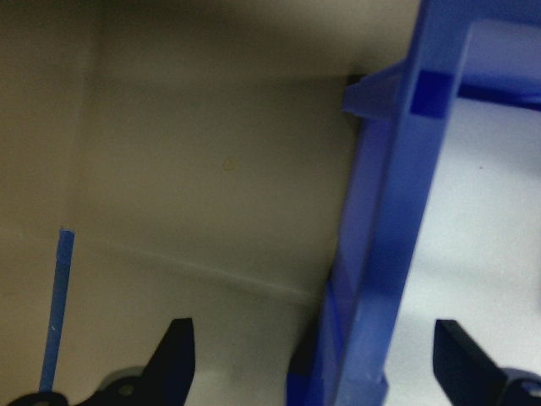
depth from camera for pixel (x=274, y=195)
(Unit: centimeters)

24.1 cm.

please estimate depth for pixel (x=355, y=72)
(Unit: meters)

0.223 m.

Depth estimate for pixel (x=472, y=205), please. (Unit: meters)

0.221 m.

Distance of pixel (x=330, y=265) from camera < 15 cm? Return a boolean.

False

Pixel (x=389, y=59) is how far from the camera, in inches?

8.7 in.

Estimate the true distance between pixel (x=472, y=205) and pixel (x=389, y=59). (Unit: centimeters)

9.5 cm.

